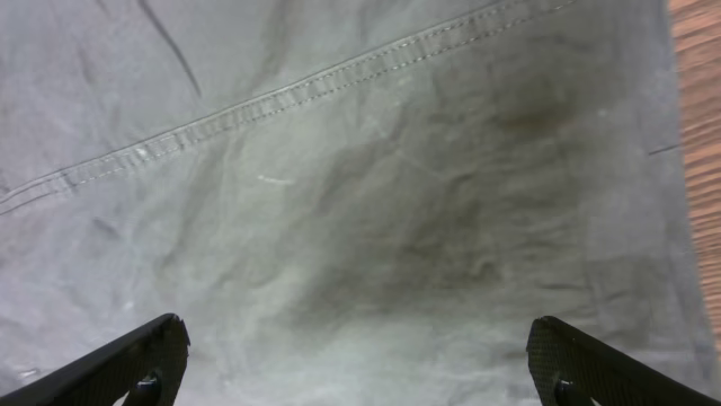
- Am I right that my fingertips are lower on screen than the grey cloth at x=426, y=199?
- Yes.
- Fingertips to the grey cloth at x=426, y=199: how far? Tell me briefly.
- About 9.5 centimetres from the grey cloth.
